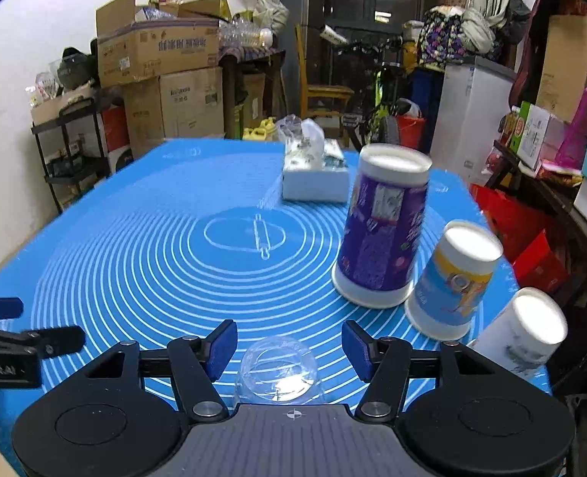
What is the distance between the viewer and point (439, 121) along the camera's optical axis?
5.283 feet

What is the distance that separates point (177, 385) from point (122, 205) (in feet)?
1.34

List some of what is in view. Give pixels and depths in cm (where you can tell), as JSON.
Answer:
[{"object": "blue mat", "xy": [142, 259], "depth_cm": 28.4}, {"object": "small clear plastic cup", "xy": [280, 373]}, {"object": "tissue box", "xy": [313, 172], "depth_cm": 36.5}]

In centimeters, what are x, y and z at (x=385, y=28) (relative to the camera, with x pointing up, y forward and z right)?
(220.7, 225.5, 94.1)

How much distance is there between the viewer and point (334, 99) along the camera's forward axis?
2.11m

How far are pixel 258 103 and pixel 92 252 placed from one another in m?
1.61

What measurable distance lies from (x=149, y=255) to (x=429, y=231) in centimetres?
34.5

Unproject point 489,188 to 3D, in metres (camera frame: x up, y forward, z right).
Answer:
(0.222, 0.960, 0.800)

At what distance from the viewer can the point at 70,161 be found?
0.82 meters

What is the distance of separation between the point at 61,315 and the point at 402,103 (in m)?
2.24

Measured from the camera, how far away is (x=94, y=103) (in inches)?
33.28

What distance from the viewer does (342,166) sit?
0.37 metres

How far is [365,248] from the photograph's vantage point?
0.22 meters

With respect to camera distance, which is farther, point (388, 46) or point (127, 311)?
point (388, 46)

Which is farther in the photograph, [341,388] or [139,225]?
[139,225]

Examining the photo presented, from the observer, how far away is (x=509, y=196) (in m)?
0.90

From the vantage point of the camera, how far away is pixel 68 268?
26.6cm

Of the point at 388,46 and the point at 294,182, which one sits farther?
the point at 388,46
